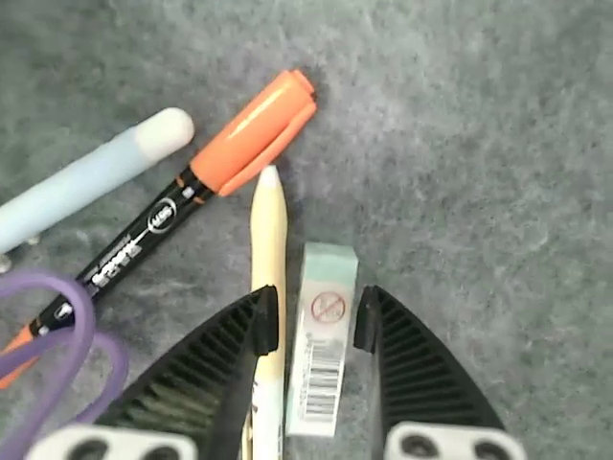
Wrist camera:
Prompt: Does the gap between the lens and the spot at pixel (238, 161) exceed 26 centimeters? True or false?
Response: False

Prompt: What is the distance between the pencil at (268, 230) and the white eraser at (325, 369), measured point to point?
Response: 4.5 centimeters

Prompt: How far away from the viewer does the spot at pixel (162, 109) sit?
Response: 12.9 centimeters

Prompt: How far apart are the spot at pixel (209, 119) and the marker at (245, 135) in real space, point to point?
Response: 1.7 centimeters

